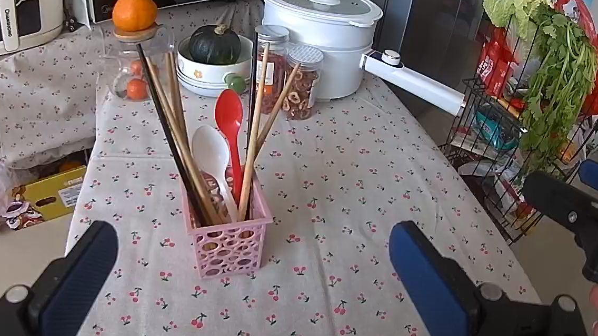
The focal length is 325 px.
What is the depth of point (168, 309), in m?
0.290
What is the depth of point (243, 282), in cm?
32.4
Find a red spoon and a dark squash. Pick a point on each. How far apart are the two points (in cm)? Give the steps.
Red spoon: at (232, 131), depth: about 30.6 cm
Dark squash: at (214, 60), depth: about 56.5 cm
Offset in the image plane: about 13.7 cm
Depth offset = 56.5 - 30.6 = 25.9 cm
Total distance = sqrt(offset in the image plane^2 + depth offset^2) = sqrt(13.7^2 + 25.9^2) = 29.3 cm
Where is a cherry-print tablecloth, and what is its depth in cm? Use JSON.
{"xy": [319, 328], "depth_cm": 28.2}
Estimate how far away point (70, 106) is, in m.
0.646
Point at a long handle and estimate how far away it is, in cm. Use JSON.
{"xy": [419, 85], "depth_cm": 50.3}
